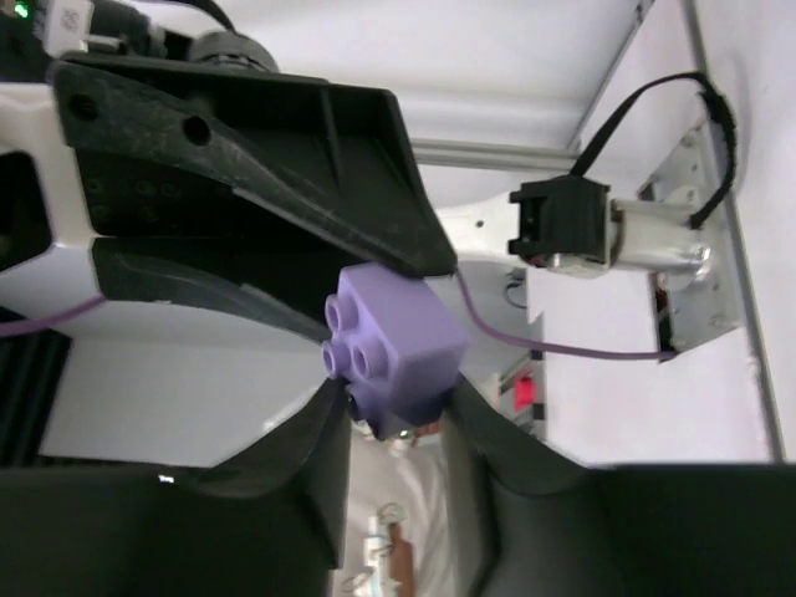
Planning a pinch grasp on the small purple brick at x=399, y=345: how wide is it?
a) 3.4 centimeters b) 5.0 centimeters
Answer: a
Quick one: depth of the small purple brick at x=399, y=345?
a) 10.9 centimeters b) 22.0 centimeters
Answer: a
